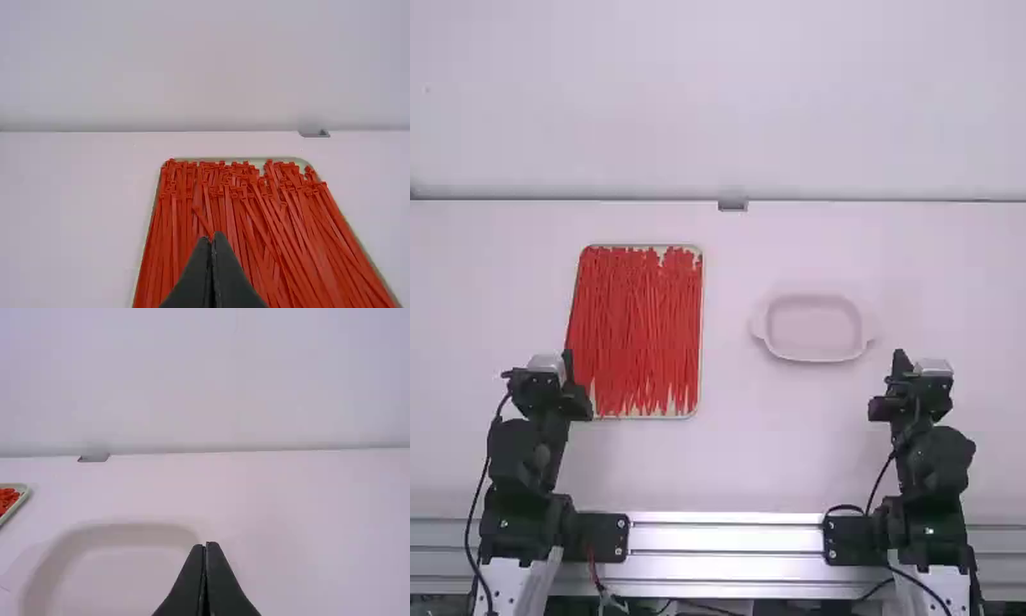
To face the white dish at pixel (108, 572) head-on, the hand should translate 120 mm left and 177 mm down.
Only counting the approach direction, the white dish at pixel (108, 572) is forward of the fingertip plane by 145 mm.
